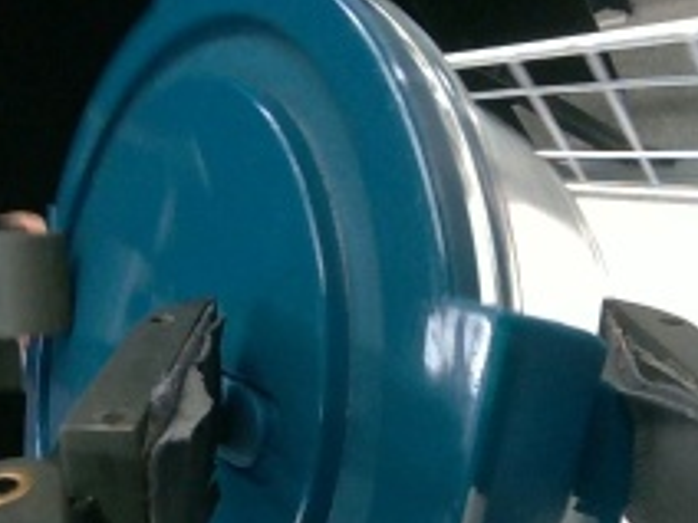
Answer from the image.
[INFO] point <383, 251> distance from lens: 0.086m
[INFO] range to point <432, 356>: 0.076m
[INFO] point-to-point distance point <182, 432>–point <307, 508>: 0.021m
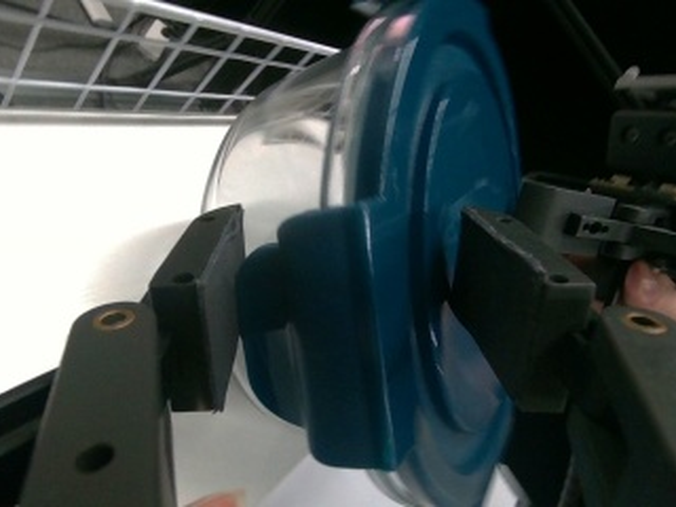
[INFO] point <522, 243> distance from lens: 0.091m
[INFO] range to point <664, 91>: 0.235m
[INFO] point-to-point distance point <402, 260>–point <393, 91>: 0.037m
